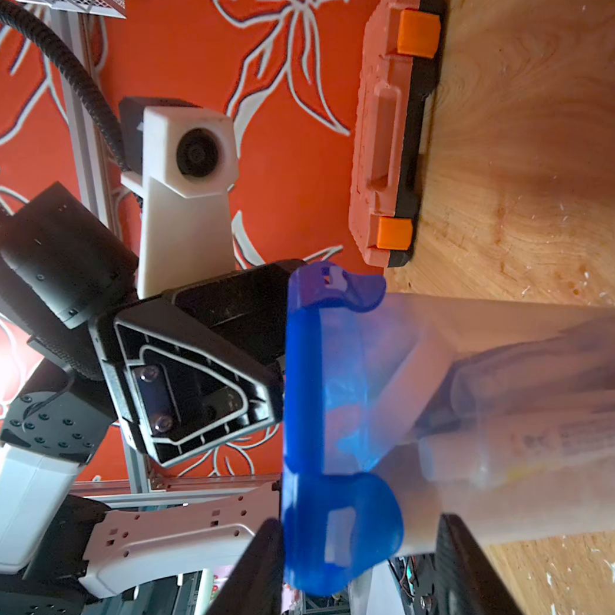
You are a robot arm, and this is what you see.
The lateral shift required before the jaws line up with the blue lid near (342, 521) is 0.2 inches to the left.
